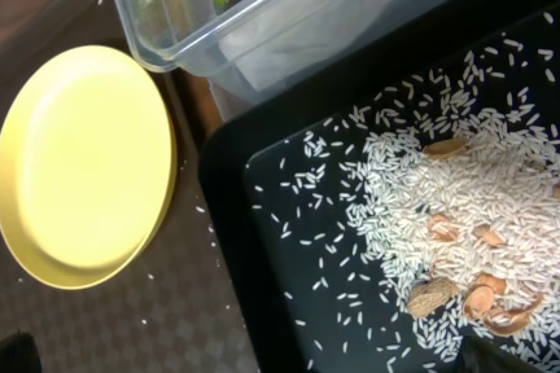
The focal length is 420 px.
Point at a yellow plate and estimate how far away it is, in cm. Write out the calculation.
Location: (84, 161)
Endpoints: (84, 47), (84, 286)
Size in pixels = 286 - 47 = 239 px
Physical size ≈ 18.1 cm
Distance from the camera = focal length · physical size / size in pixels = 420 · 18.1 / 239 = 31.8 cm
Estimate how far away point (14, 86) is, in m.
0.382
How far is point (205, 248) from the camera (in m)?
0.282
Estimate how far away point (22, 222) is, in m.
0.351
